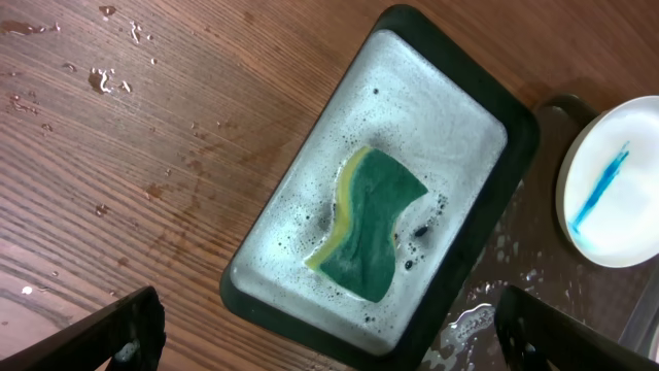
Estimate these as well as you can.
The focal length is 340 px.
- the white plate at (608, 189) left/right from fingers (centimetres; use signs: + is right): +31.3
- range to the small tray at (419, 104) from gripper tips (centimetres): 25.1
- gripper advance to level with the white plate at (608, 189) (centimetres): 26.4
